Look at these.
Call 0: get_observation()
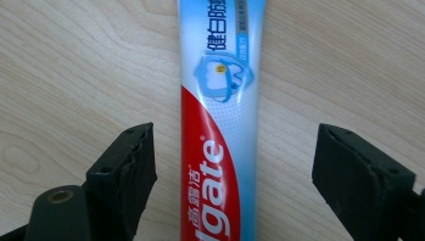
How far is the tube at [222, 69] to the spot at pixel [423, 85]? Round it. 5 inches
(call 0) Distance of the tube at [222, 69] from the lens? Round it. 6 inches
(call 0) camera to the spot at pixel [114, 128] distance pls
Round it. 6 inches
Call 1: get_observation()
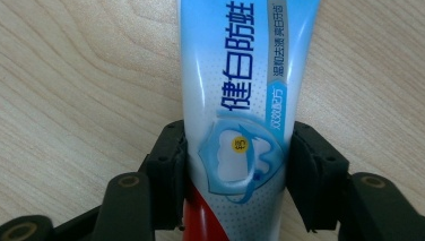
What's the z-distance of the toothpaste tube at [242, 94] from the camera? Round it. 3 inches
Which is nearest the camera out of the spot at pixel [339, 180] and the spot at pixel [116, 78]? the spot at pixel [339, 180]
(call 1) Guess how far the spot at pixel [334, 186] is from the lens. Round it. 3 inches
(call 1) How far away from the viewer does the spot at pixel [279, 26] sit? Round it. 4 inches
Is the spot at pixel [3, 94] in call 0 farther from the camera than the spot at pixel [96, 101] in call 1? yes
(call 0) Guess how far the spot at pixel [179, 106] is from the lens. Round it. 6 inches
